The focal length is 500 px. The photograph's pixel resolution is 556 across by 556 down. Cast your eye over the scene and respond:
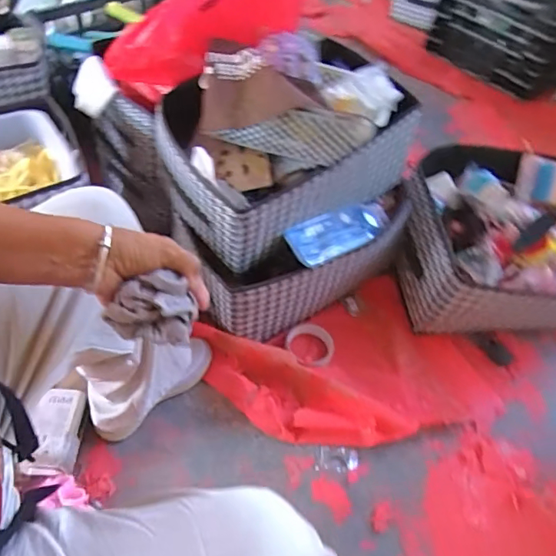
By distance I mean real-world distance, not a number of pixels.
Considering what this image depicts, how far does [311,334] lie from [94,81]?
2.065 ft

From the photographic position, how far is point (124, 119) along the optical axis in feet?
2.913

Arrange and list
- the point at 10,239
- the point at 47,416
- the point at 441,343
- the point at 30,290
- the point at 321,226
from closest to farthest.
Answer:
the point at 10,239 → the point at 30,290 → the point at 47,416 → the point at 321,226 → the point at 441,343

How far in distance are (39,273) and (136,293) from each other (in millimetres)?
78

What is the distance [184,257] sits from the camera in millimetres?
414

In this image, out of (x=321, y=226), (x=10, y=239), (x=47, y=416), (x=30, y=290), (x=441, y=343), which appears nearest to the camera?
(x=10, y=239)

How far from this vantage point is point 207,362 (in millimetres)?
878

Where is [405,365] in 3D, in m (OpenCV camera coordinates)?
(0.226, 0.156, 0.945)

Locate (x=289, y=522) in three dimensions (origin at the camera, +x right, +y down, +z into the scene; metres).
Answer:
(0.005, 0.164, 0.351)

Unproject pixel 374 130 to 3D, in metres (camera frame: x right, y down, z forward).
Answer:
(0.149, -0.236, 0.793)

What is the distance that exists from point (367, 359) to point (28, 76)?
0.835m

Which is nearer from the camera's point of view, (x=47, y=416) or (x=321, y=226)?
(x=47, y=416)

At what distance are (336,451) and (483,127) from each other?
1088mm

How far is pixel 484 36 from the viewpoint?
5.000 ft

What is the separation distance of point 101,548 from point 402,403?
64.4 centimetres

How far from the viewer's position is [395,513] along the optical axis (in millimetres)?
781

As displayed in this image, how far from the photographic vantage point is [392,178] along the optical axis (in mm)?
955

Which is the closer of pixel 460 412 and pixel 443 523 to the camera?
pixel 443 523

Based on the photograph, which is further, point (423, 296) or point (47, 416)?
point (423, 296)

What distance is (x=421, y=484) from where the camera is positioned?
813mm

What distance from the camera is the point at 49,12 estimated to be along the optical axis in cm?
120.9

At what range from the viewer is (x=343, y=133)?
0.786 meters

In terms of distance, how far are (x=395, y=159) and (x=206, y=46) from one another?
385mm
